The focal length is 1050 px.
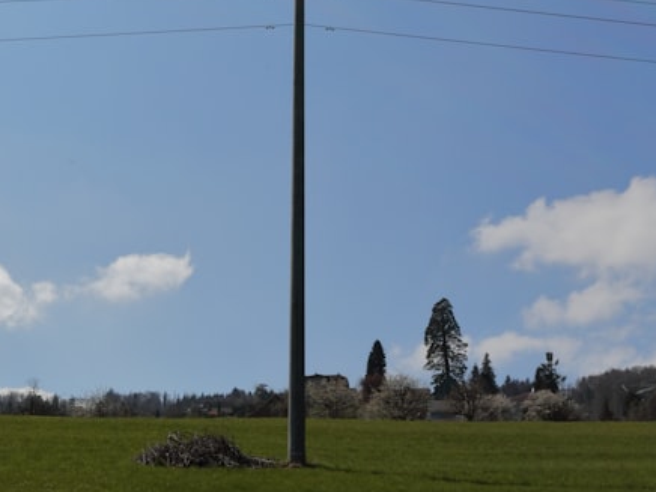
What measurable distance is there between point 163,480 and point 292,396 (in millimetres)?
6869

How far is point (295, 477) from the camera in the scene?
33.1 m

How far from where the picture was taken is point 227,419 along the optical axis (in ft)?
255

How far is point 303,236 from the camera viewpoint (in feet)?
121

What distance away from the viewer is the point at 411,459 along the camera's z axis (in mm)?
44846

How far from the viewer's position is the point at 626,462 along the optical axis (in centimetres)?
4877

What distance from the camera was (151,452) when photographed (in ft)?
121

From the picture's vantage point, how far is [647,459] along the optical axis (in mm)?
51441

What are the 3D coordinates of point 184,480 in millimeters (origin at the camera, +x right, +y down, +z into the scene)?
(-4315, 6973, 31625)

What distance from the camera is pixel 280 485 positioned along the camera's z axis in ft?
103

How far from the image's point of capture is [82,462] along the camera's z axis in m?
36.2

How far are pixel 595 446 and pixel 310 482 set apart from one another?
29.9m

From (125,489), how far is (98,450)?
12271 mm

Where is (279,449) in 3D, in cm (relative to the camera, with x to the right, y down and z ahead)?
(-218, 884, 4650)

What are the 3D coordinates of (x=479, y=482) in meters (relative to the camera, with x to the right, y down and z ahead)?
(4.95, 7.74, 35.40)
